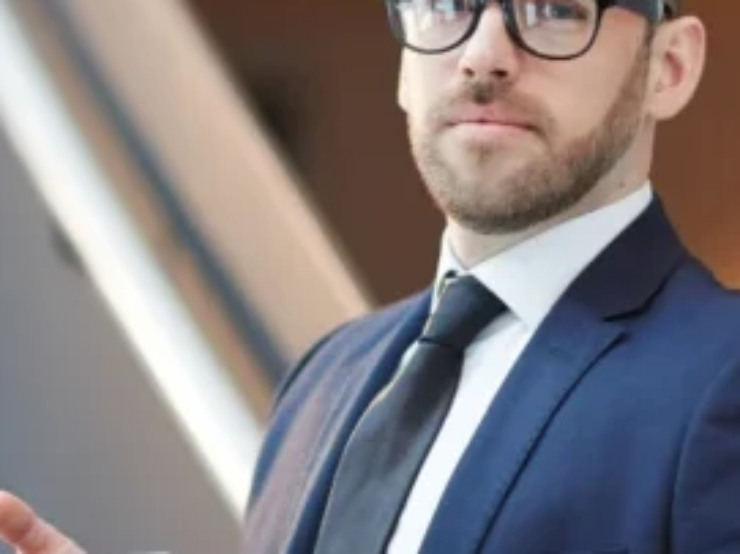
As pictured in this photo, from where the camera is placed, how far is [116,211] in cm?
312

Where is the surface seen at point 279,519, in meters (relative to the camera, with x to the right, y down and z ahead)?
(-0.06, 0.15, 1.65)

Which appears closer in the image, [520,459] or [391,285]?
[520,459]

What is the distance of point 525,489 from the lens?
1384 millimetres

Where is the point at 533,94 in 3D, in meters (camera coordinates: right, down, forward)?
(0.09, -0.10, 1.41)

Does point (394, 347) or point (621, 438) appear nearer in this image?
point (621, 438)

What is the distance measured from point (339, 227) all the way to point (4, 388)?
1021 cm

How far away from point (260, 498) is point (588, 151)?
407 mm

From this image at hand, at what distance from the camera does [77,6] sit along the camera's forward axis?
4.03 m

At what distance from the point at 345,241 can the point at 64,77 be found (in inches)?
413

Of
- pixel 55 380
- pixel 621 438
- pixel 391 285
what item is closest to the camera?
pixel 621 438

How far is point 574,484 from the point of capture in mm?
1372

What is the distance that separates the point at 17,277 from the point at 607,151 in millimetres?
2574

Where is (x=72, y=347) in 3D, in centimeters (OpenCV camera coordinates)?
(-40, 9, 355)

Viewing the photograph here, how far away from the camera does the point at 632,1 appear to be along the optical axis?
55.7 inches

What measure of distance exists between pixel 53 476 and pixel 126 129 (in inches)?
19.1

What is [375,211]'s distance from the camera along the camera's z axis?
14058mm

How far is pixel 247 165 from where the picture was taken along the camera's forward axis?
3218 millimetres

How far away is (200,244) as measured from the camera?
3092 millimetres

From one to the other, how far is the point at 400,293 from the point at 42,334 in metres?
10.2

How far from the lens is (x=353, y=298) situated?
2.81 metres

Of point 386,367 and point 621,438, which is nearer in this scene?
point 621,438

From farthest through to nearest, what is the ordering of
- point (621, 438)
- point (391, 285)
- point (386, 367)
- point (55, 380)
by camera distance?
point (391, 285) > point (55, 380) > point (386, 367) > point (621, 438)
